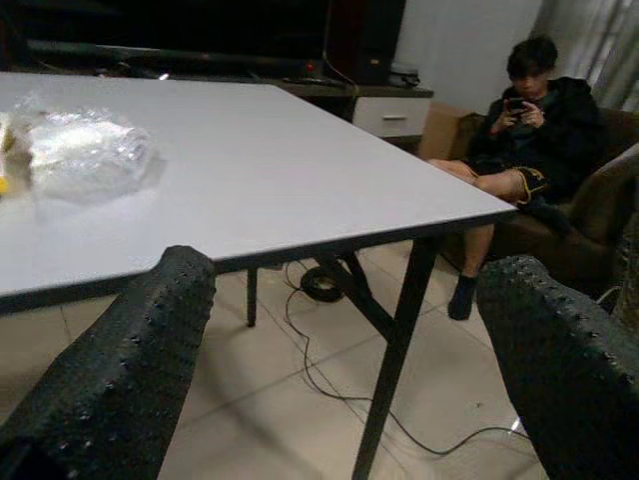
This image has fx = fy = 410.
camera to the point at 546,285 distance pls
A rough figure will do.
3 inches

what's the real distance the point at 358,281 to the point at 394,341
A rough figure will do.
4 inches

What depth does the camera see the point at 394,341 at? A rough figure will do.
24 inches

